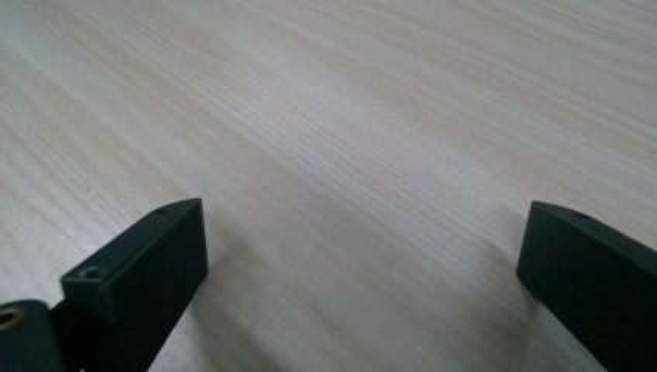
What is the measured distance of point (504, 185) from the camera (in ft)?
0.365

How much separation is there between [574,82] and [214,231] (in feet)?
0.479

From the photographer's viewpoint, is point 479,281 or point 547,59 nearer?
point 479,281

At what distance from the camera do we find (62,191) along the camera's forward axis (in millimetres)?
111

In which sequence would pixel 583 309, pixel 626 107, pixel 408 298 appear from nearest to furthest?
pixel 583 309 < pixel 408 298 < pixel 626 107

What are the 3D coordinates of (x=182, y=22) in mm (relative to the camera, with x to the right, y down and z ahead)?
(-65, -73, 149)

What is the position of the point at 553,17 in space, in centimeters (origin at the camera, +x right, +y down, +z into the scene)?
(10.1, -7.5, 15.0)

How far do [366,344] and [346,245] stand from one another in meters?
0.028

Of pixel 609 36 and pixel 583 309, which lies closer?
pixel 583 309

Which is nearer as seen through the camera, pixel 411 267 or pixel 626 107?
pixel 411 267

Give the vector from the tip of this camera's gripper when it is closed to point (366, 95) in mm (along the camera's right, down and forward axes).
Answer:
(6, -41, 17)

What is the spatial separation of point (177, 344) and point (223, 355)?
0.044 feet

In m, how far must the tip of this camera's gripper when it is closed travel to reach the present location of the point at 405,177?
0.019

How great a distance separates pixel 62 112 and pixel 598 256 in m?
0.169

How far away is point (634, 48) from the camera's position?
0.140 metres

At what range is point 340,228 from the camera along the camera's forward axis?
0.344 feet

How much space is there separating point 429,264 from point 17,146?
0.147m

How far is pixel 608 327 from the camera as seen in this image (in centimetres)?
6.2

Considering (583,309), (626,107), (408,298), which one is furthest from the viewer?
(626,107)

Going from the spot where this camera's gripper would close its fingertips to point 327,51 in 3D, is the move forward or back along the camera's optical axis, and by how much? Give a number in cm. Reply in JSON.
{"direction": "forward", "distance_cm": 2.8}

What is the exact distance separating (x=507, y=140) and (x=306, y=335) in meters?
0.094

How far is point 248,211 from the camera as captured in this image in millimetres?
108

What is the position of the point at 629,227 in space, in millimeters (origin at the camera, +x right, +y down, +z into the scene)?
(94, 13, 104)

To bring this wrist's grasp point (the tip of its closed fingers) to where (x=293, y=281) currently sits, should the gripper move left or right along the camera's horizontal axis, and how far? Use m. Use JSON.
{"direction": "left", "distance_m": 0.019}

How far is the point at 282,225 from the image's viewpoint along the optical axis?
106 mm

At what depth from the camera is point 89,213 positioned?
10.8cm

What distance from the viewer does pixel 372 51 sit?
14.0 centimetres
